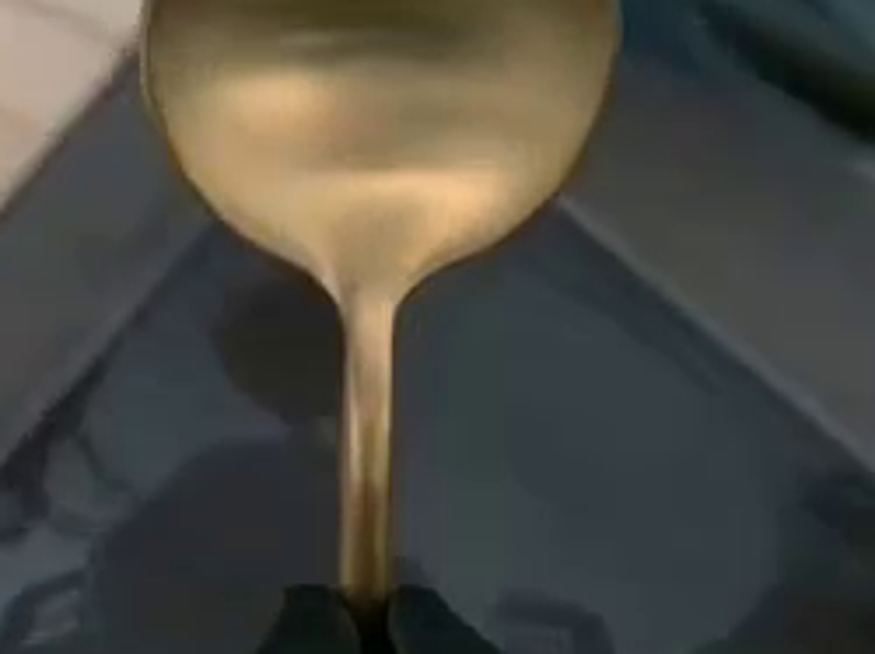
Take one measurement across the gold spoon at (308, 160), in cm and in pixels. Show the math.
Actual size ~ 3.7 cm
Opposite edges: (146, 90), (496, 242)
Size in pixels = sqrt((496 - 146)**2 + (242 - 90)**2) = 382 px
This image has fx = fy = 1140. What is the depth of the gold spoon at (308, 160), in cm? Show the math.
Depth = focal length * actual size / size in pixels = 1140 * 3.7 / 382 = 11.0 cm
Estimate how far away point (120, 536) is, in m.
0.173
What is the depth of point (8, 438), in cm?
17.4
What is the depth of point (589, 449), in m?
0.172
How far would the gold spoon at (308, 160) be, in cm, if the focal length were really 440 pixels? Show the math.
Depth = focal length * actual size / size in pixels = 440 * 3.7 / 382 = 4.3 cm
